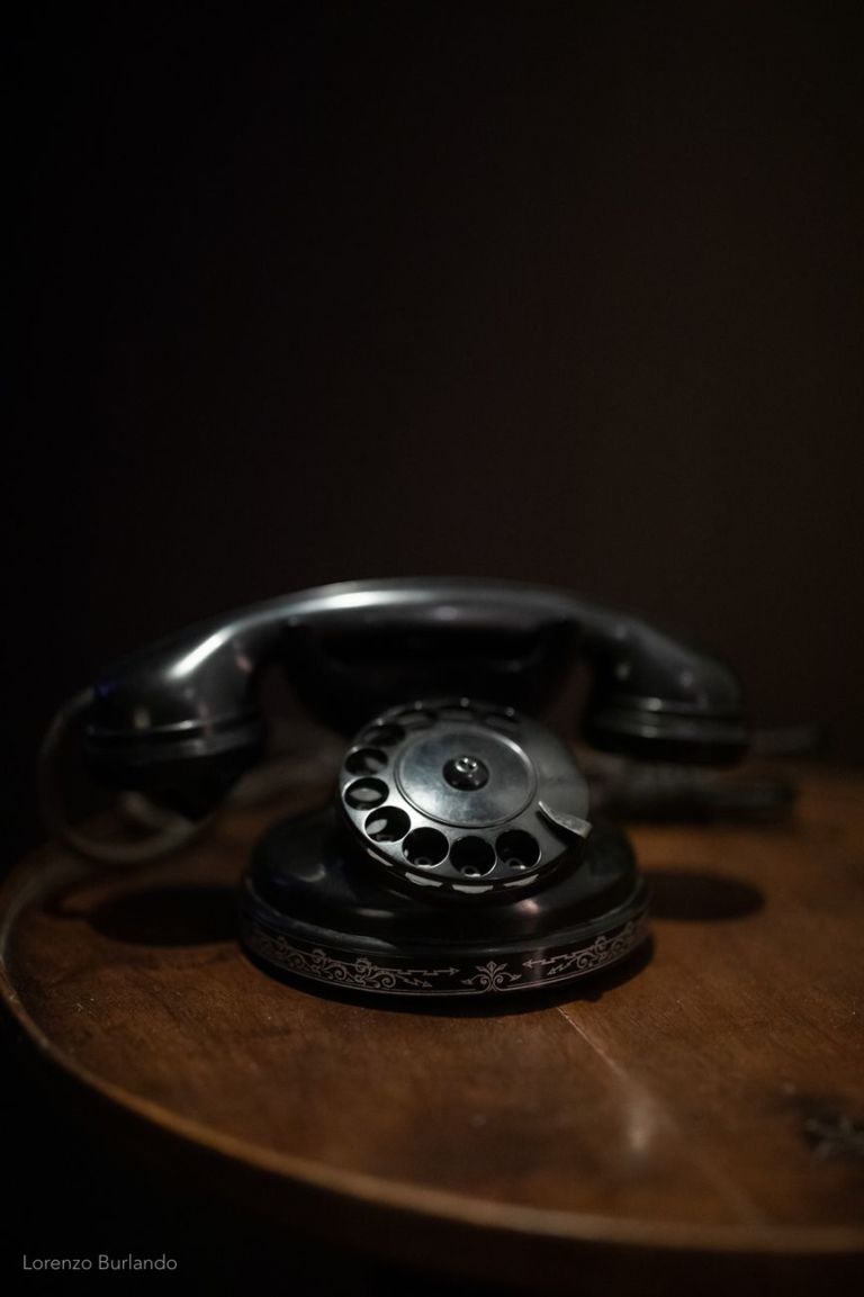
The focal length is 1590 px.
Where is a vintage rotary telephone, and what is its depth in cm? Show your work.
Pixel: (422, 776)
Edge pixels: (64, 719), (734, 760)
Span in the image = √((734 - 64)² + (760 - 719)²) = 671 px
True span ≈ 24.3 cm
Depth = focal length · true span / span in the image = 1590 · 24.3 / 671 = 57.6 cm
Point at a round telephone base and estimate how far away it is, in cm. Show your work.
Pixel: (431, 937)
Edge pixels: (240, 913), (645, 933)
Span in the image = √((645 - 240)² + (933 - 913)²) = 405 px
True span ≈ 13.6 cm
Depth = focal length · true span / span in the image = 1590 · 13.6 / 405 = 53.4 cm
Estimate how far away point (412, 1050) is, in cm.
50.7
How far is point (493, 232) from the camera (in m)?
0.81
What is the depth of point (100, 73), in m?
0.76
